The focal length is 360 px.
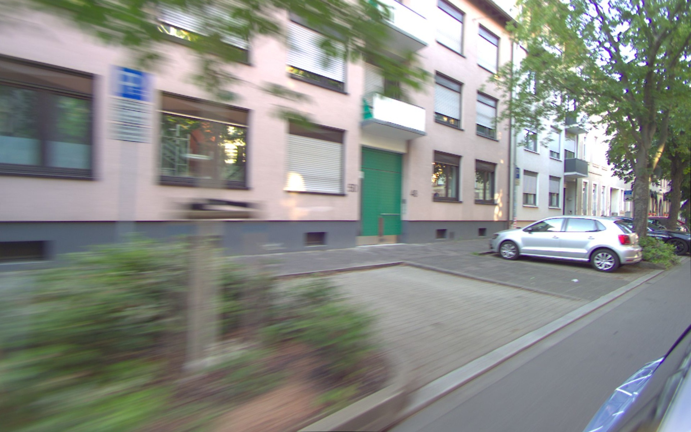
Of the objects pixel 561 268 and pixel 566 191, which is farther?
pixel 566 191

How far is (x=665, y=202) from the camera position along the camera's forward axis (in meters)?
48.1

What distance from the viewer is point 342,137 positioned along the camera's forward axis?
1103 cm

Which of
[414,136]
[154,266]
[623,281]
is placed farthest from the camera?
[414,136]

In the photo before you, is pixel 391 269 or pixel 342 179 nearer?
pixel 391 269

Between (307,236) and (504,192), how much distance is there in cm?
1180

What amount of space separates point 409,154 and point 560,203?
1544 centimetres

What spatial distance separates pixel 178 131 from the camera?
11.9 metres

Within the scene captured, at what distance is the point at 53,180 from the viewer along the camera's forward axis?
6.46 metres

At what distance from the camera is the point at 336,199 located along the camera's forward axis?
1079 centimetres

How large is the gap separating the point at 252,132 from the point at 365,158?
427cm

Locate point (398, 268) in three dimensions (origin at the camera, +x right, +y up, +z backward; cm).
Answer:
(139, -132, -865)

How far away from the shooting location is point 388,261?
9.05 m

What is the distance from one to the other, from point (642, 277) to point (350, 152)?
7979 millimetres

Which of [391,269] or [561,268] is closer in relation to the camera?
[391,269]

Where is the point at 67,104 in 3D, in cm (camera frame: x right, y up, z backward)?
(-516, 196, -674)

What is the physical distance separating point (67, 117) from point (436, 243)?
1136 cm

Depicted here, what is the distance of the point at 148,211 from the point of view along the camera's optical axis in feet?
24.6

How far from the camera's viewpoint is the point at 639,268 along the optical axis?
984 cm

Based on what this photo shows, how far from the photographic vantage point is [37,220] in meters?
6.37

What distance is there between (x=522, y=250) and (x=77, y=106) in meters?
12.4

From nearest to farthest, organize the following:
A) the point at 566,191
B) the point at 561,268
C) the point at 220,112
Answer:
the point at 220,112 → the point at 561,268 → the point at 566,191

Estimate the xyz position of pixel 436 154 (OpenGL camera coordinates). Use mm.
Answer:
(3779, 2197, -14202)
